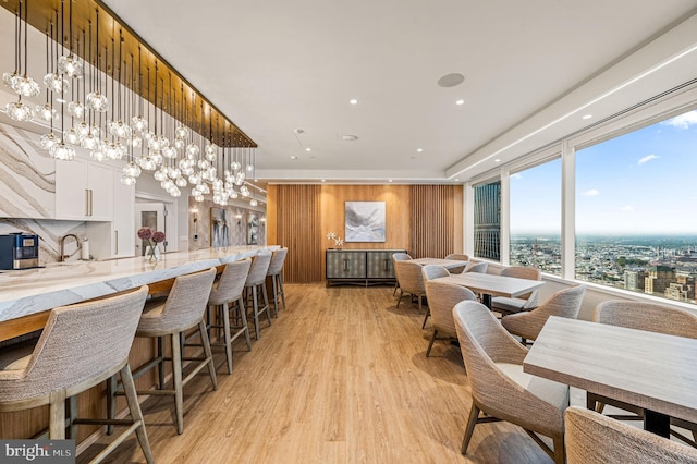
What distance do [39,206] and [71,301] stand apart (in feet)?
11.7

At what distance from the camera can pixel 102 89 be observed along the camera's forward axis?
3068 mm

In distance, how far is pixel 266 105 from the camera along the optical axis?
11.1ft

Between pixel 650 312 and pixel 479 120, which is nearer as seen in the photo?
pixel 650 312

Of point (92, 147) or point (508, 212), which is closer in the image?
point (92, 147)

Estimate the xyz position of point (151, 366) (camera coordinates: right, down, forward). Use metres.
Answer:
(-1.48, 1.01, 2.17)

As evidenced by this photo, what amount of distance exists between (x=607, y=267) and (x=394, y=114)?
10.6 feet

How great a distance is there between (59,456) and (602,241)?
512 centimetres

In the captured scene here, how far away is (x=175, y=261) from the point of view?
2586 millimetres

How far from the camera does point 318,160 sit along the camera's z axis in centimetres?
601

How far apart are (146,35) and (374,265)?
5648 millimetres

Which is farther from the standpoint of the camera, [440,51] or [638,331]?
[440,51]

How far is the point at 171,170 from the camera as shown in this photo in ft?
11.5

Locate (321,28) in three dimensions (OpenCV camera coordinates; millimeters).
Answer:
(-195, -1485, 2109)

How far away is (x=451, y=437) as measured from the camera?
1885 mm

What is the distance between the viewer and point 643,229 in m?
3.14

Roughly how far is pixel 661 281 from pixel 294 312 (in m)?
4.57

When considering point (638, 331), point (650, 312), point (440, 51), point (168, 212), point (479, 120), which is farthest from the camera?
point (168, 212)

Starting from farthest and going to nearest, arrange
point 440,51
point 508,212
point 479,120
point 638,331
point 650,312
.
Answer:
point 508,212 → point 479,120 → point 440,51 → point 650,312 → point 638,331

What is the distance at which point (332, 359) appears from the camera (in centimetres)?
302

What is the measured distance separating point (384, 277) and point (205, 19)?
228 inches

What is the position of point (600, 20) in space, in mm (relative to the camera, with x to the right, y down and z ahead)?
(1761, -1480, 2016)

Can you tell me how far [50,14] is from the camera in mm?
1960
